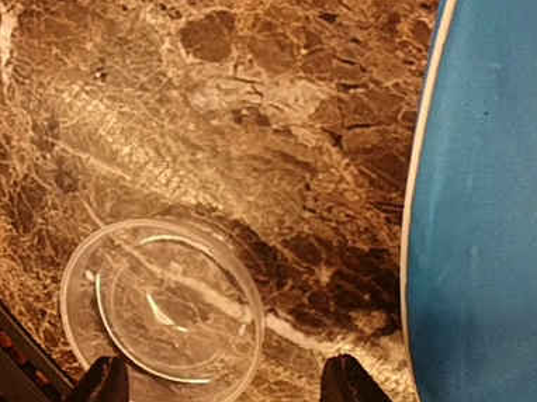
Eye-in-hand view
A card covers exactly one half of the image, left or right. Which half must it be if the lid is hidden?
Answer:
left
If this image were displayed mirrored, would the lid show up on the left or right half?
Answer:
right
